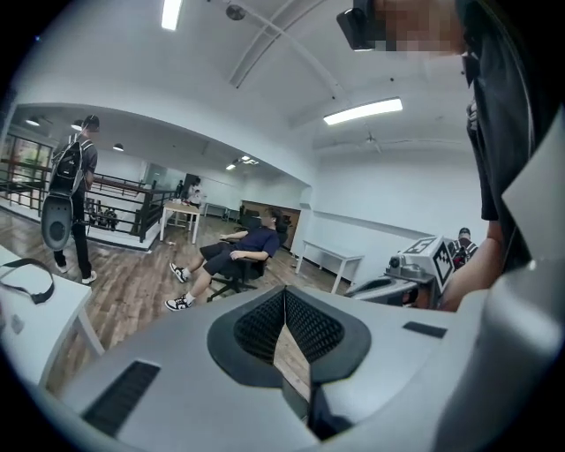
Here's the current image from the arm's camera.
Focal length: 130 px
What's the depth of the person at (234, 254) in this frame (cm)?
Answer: 118.3 centimeters.
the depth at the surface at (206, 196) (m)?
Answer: 5.374 meters.
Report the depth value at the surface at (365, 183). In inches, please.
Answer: 103.9 inches.
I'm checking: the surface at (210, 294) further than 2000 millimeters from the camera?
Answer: No.
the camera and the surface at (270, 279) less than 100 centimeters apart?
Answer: No.
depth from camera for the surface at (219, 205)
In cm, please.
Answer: 573.3 centimeters.
